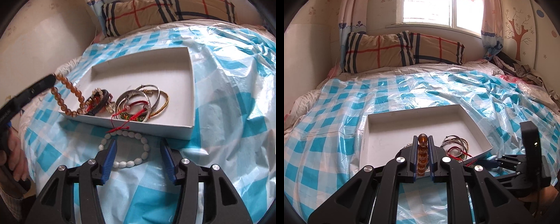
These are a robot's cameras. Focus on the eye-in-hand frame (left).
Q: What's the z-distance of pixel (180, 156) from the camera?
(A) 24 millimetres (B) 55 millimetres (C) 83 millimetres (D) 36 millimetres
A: C
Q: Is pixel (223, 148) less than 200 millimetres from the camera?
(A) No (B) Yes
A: B
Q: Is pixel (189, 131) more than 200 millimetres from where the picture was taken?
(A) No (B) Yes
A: A
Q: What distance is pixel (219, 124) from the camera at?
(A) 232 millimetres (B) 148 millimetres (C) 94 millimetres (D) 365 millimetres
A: C
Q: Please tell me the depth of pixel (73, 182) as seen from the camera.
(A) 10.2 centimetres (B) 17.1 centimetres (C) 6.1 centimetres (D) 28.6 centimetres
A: C
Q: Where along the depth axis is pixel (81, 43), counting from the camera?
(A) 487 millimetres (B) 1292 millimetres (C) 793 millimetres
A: C
